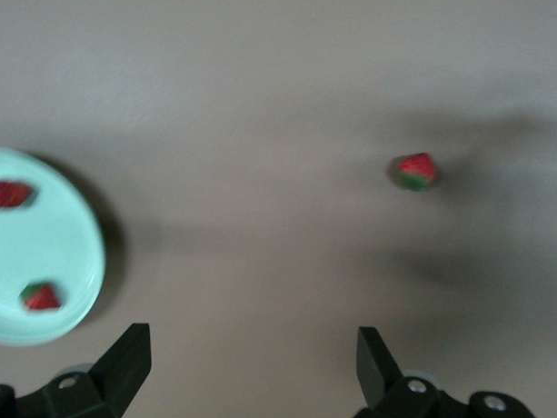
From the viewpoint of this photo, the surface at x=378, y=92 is 32.5 centimeters away.
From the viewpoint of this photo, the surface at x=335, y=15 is 31.2 centimeters away.
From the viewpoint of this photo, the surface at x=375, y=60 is 31.9 centimeters away.
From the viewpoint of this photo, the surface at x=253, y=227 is 35.4 centimeters away.
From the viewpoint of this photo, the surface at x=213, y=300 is 37.2 centimeters away.
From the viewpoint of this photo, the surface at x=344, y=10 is 31.0 centimeters away.
